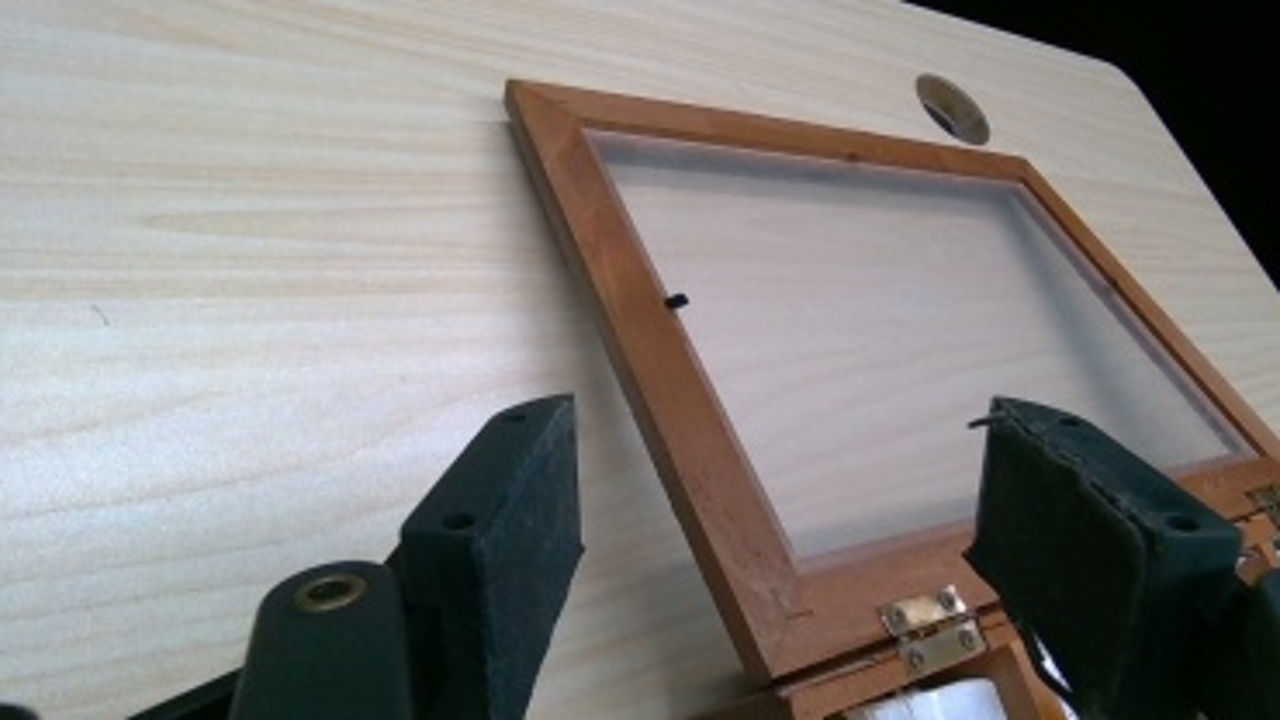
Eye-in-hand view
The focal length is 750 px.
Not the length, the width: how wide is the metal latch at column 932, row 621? 1.6 centimeters
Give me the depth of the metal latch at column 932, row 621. 16.3 centimeters
